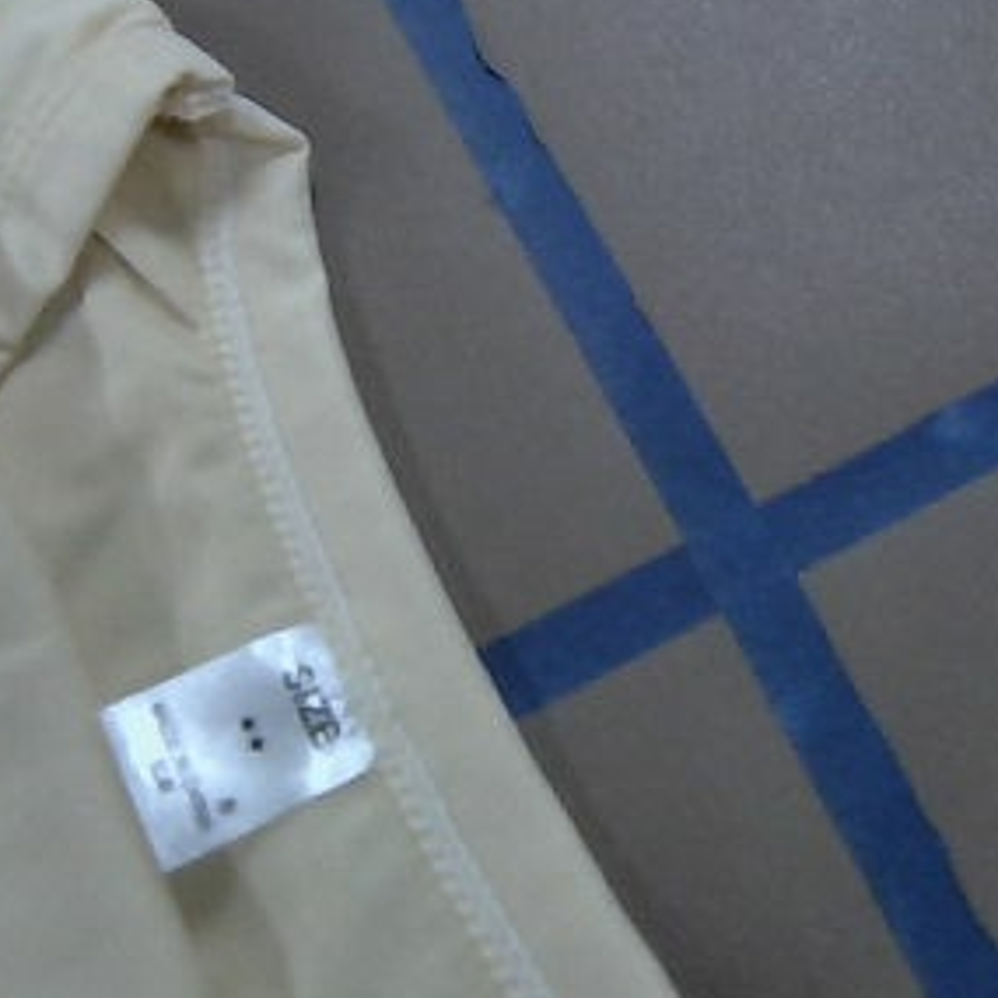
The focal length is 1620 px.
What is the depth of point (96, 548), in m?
0.21
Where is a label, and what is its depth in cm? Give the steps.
Pixel: (239, 740)
Opposite edges: (129, 795), (347, 697)
Apparent size = sqrt((347 - 129)^2 + (795 - 697)^2) = 239 px
Physical size ≈ 2.7 cm
Distance = focal length * physical size / apparent size = 1620 * 2.7 / 239 = 18.3 cm
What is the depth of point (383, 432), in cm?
21.0
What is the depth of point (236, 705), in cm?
19.2
